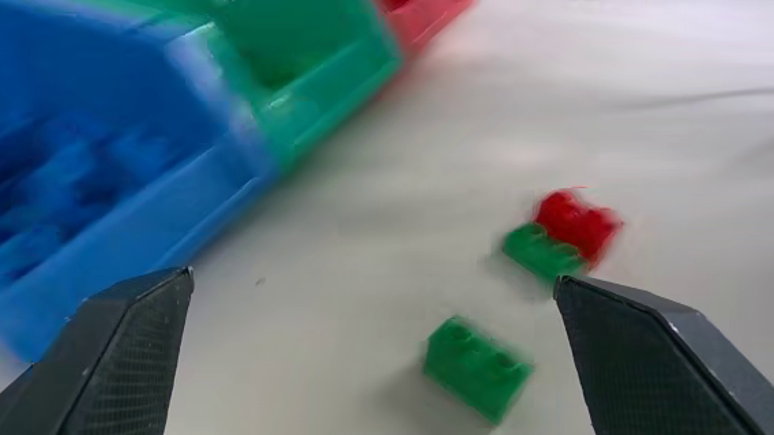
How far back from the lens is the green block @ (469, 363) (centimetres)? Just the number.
17.5

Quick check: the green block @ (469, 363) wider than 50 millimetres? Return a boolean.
False

